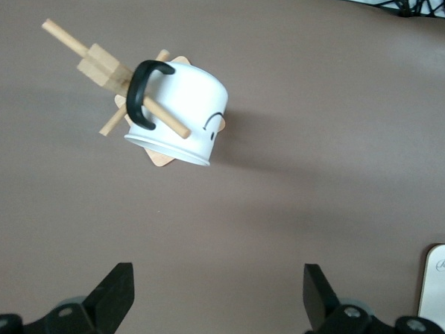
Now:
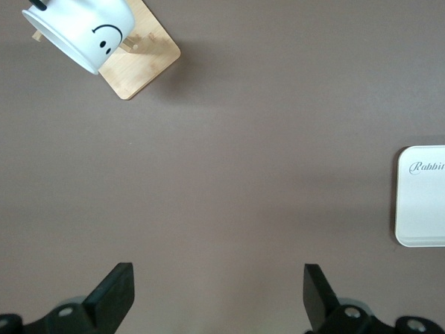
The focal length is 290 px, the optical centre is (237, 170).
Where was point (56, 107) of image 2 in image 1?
[81, 164]
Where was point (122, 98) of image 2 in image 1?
[157, 164]
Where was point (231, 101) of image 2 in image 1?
[271, 181]
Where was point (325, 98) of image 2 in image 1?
[364, 188]
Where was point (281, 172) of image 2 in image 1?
[312, 257]
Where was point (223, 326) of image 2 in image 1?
out of view
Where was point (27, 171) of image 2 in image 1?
[36, 229]
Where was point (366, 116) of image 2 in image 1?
[401, 210]
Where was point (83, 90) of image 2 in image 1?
[114, 150]
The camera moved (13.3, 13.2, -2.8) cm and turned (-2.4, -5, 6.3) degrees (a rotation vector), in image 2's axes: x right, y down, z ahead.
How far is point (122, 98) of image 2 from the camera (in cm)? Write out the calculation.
In image 1: (157, 164)
Lens distortion: small
Corrected for the turn = (157, 164) rotated by (2.4, 5, -6.3) degrees = (183, 159)
Disparity in x = 183 - 122 = 61 px
Pixels from centre = 183 - 237 = -54 px
Depth = (focal length · move right - pixels from centre · move ahead) / disparity = (290 · 13.3 - (-54) · (-2.8)) / 61 = (3857 - 151.2) / 61 = 3705.8 / 61 = 60.8 cm
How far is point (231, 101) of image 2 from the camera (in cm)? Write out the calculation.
In image 1: (271, 181)
Lens distortion: small
Corrected for the turn = (271, 181) rotated by (2.4, 5, -6.3) degrees = (297, 164)
Disparity in x = 297 - 231 = 66 px
Pixels from centre = 297 - 237 = 60 px
Depth = (focal length · move right - pixels from centre · move ahead) / disparity = (290 · 13.3 - 60 · (-2.8)) / 66 = (3857 - (-168)) / 66 = 4025 / 66 = 61.0 cm
